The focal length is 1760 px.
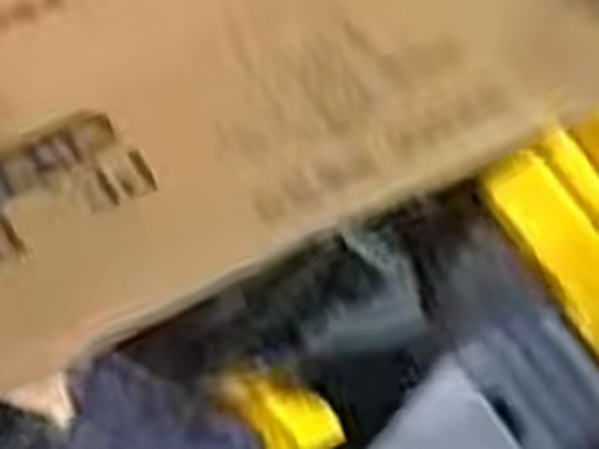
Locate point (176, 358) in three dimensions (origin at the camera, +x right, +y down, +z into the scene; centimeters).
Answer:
(-5.4, 5.9, 77.4)

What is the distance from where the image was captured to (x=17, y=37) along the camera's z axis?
766 mm

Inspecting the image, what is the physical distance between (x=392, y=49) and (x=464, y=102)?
0.127 ft

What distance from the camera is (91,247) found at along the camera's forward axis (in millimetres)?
724

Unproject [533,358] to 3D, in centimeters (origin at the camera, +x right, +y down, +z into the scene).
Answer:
(10.0, 5.7, 77.0)

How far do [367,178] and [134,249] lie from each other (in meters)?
0.101

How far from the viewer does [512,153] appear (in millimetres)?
758

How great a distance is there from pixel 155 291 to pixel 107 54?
11.1cm

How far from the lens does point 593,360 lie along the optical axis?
769 millimetres

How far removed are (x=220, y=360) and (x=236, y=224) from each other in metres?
0.075

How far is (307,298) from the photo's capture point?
0.763 m

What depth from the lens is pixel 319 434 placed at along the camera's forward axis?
2.525ft

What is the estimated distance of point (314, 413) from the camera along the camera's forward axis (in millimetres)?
769

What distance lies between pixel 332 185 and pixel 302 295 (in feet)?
0.190

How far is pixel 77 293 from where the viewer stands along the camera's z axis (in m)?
0.723

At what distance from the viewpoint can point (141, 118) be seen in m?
0.747

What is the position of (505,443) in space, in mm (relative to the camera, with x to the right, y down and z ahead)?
(89, 95, 776)

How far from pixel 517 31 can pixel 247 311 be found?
16.9 centimetres
